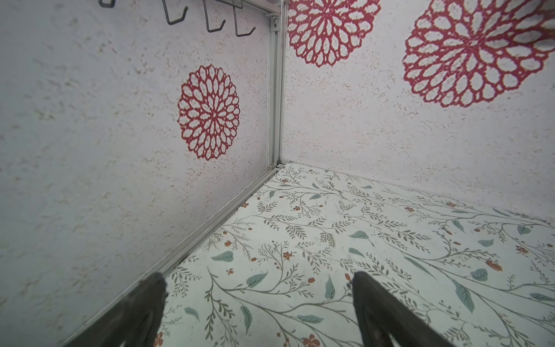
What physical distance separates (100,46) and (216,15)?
0.20 m

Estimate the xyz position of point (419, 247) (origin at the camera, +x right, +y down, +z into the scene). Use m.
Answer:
(0.248, 0.111, 0.303)

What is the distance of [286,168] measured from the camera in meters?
0.55

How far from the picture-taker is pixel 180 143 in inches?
13.32

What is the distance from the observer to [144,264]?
1.073 feet

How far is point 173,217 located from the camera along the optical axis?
14.10 inches

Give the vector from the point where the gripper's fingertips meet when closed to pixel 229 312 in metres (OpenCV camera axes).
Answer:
(-0.037, 0.104, 0.134)

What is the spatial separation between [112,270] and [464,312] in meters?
0.46

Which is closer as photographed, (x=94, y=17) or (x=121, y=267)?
(x=94, y=17)

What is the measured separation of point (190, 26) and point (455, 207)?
57.9cm

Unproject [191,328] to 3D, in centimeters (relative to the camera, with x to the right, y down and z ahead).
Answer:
(-7.6, 16.2, 21.4)

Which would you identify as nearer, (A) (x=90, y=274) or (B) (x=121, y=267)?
(A) (x=90, y=274)

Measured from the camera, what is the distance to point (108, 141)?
246mm

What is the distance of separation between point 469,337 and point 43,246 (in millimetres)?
468

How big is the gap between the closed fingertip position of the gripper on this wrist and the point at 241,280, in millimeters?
190

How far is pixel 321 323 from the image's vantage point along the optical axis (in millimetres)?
216

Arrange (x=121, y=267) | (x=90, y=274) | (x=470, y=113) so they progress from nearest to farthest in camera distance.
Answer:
1. (x=90, y=274)
2. (x=121, y=267)
3. (x=470, y=113)

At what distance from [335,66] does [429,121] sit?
23.7 cm

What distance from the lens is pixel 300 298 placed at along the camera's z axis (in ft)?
0.79

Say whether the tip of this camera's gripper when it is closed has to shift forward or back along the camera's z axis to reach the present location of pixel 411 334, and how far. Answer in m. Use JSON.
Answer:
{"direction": "back", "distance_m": 0.035}

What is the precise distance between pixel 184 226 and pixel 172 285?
0.465 ft

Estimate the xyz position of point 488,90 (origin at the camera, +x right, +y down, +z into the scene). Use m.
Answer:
(0.426, -0.142, 0.364)

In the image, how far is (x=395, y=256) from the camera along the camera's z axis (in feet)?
0.95

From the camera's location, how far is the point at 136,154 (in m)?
0.28

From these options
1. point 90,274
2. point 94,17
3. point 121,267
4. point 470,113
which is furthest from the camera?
point 470,113

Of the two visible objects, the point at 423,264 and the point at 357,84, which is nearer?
the point at 423,264

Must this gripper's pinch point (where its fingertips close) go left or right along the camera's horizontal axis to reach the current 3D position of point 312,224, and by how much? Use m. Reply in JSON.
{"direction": "right", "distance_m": 0.093}
